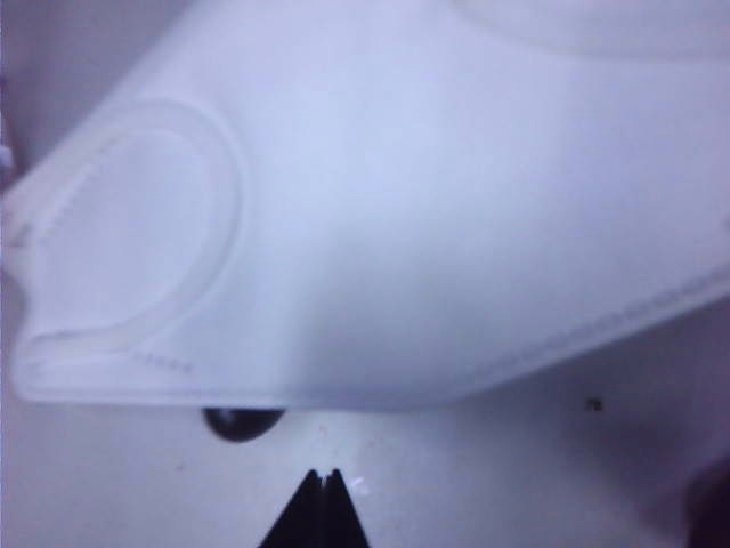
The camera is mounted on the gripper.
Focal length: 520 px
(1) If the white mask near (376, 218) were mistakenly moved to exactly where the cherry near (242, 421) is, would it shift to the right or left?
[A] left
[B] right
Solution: [A] left
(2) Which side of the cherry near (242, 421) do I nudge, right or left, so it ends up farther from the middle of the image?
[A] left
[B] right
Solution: [B] right
